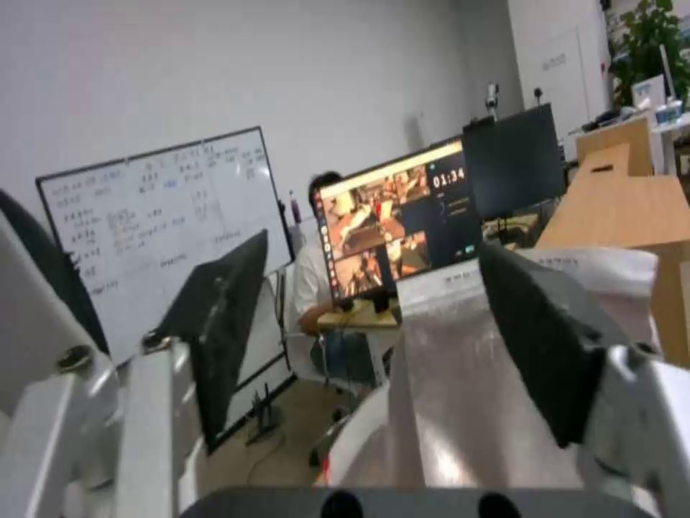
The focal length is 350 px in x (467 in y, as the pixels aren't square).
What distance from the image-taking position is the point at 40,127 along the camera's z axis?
6.995 ft

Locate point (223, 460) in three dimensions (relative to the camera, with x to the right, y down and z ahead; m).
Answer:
(-0.901, 1.123, 2.600)

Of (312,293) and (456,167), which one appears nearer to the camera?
(456,167)

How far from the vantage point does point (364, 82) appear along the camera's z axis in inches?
169.21

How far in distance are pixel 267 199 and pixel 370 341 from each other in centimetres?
193.8

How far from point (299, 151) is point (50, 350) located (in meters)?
2.621

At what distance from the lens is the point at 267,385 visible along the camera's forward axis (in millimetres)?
3123

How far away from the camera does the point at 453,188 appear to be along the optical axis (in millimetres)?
1420

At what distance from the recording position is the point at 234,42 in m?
3.105

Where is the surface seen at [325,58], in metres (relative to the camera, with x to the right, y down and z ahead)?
(-0.201, -1.683, 3.874)

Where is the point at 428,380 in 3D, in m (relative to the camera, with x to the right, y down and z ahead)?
(0.108, 0.116, 0.446)

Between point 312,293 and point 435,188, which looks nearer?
point 435,188

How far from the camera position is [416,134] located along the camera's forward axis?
5.008m

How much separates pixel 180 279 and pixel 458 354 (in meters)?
2.486

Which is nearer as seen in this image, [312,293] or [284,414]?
[312,293]

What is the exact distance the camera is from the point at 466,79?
6168 millimetres

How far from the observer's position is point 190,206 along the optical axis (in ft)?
8.733

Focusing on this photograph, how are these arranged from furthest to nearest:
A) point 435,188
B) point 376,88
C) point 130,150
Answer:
point 376,88 → point 130,150 → point 435,188

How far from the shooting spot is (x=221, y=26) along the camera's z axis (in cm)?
303.5

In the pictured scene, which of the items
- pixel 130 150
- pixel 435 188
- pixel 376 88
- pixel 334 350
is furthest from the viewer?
pixel 376 88

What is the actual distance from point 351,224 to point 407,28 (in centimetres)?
446.0

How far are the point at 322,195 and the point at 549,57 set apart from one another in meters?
5.237

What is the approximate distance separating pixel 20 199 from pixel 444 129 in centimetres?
509.0
